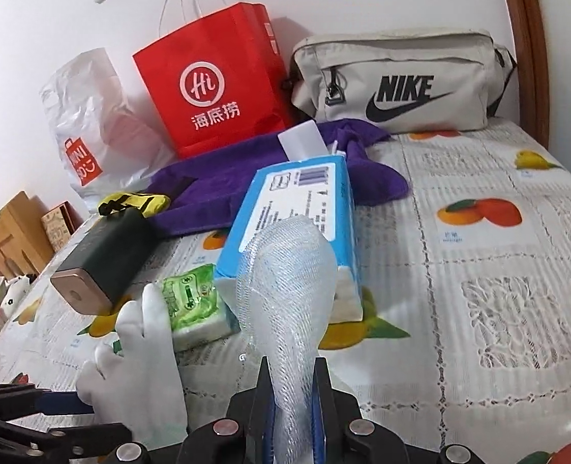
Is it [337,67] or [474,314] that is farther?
[337,67]

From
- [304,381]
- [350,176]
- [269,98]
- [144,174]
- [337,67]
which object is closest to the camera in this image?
[304,381]

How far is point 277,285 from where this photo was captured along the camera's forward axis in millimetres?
116

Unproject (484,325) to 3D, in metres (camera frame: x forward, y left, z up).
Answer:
(0.164, -0.128, -0.055)

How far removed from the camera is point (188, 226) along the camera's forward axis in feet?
1.189

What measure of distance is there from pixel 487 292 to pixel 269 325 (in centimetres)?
16.4

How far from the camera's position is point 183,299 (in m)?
0.240

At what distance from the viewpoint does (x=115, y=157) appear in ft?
1.732

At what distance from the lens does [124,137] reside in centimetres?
53.1

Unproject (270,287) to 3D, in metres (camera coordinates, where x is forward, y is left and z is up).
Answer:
(0.117, 0.006, -0.021)

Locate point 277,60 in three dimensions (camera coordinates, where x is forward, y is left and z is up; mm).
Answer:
(520, 16, 322)

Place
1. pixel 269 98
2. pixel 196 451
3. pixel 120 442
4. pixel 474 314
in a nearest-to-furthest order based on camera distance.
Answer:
pixel 196 451
pixel 120 442
pixel 474 314
pixel 269 98

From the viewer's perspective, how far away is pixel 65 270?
28.4cm

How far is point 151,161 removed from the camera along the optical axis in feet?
1.894

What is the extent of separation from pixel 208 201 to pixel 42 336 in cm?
28.9

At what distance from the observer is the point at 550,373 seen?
0.120m

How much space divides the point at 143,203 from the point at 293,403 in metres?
0.410

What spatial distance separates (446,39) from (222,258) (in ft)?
1.560

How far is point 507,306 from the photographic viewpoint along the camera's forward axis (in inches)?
6.65

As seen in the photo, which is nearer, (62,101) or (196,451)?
(196,451)

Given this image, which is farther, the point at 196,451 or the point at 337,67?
the point at 337,67

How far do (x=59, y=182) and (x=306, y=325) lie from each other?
3.438ft

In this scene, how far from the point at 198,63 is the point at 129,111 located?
193 mm
